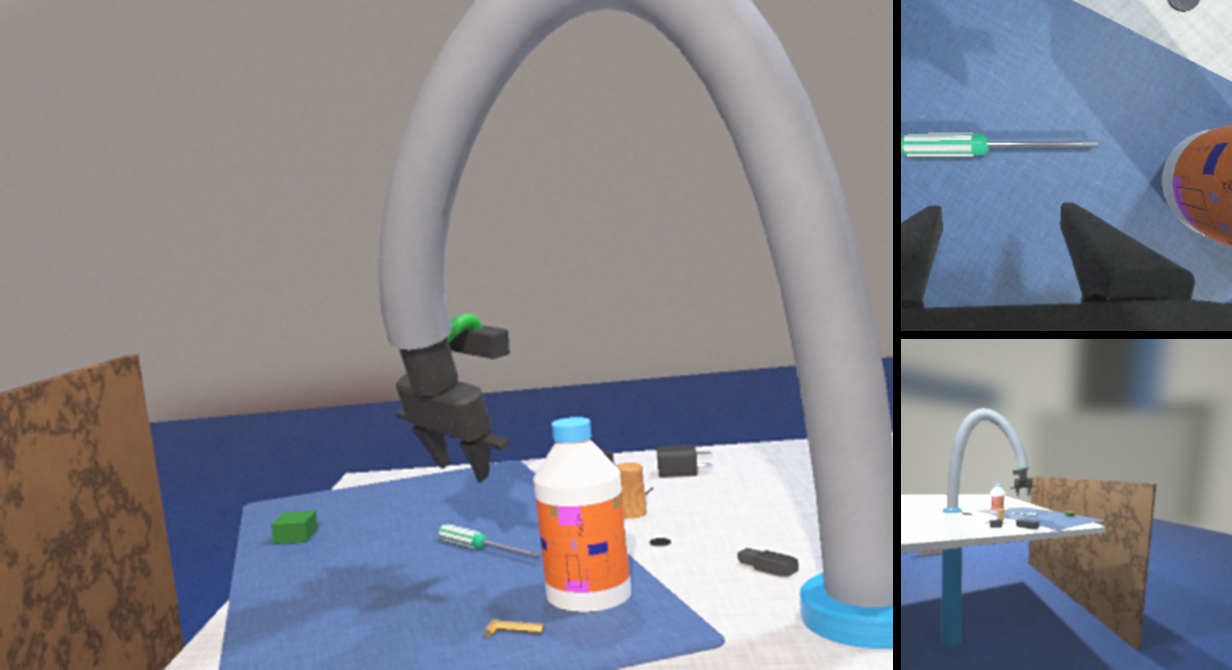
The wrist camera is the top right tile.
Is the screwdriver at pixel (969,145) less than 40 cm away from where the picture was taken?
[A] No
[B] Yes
B
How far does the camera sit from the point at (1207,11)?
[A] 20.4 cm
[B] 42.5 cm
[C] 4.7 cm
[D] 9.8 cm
A
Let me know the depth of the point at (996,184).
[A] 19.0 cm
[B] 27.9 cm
A
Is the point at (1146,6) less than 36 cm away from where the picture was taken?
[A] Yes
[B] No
A
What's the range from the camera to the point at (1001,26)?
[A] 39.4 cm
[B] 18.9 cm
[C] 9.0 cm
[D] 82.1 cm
B
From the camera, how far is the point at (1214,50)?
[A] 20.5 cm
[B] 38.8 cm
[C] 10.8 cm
A
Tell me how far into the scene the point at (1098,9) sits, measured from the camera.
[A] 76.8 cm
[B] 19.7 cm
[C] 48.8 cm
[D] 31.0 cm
B
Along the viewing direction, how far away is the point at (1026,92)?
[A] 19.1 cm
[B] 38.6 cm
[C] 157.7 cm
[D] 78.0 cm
A
